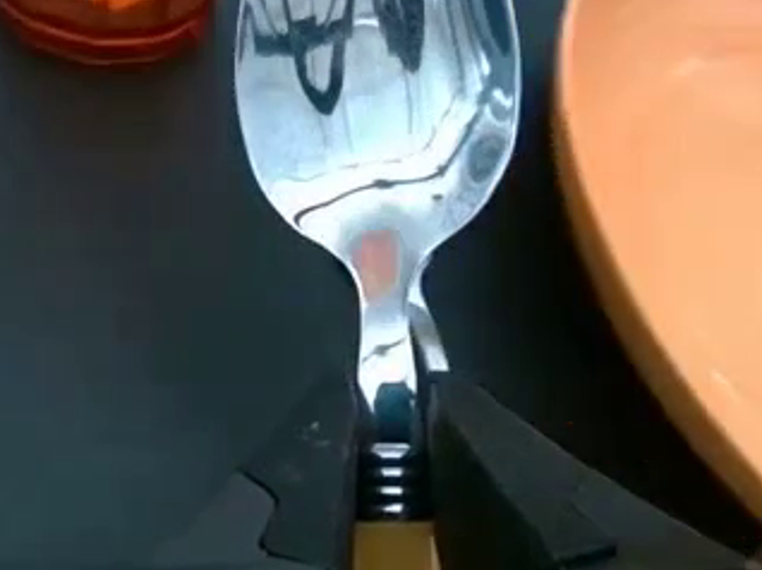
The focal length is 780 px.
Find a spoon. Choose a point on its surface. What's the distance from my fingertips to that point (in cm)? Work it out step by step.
Where the fingertips would meet: pixel (383, 422), depth ≈ 11.0 cm
Spoon: pixel (377, 34), depth ≈ 12.1 cm
Ahead = object depth - fingertip depth = 12.1 - 11.0 = 1.1 cm
Right of the fingertips ≈ 0.0 cm
Down from the fingertips ≈ -5.8 cm
Total distance = √(ahead² + right² + down²) = √(1.1² + 0.0² + (-5.8)²) = 5.9 cm
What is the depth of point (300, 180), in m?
0.121
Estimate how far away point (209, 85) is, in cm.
20.8
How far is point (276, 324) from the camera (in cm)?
18.0
